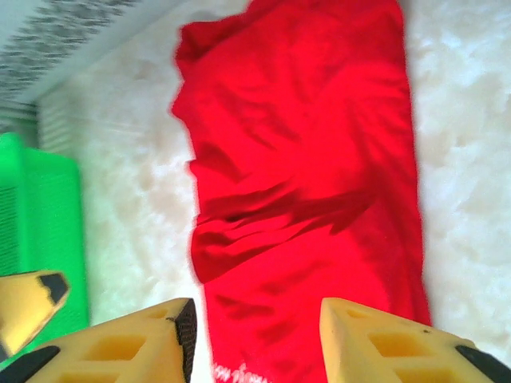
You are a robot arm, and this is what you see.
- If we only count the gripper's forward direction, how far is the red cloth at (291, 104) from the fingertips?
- Close to 20.5cm.
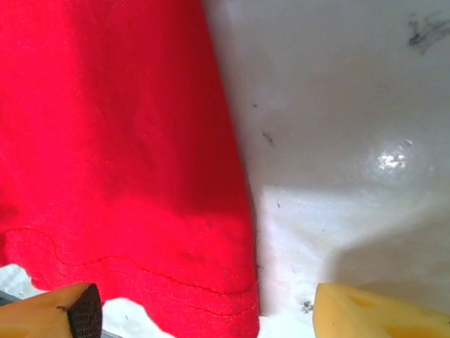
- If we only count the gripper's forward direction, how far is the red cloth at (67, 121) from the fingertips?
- Close to 4.1cm.
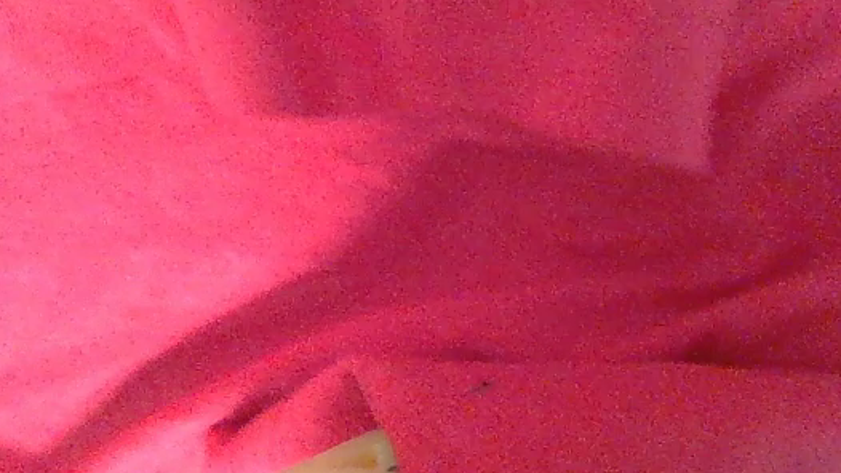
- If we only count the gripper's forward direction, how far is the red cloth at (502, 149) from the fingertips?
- Close to 3.2cm.
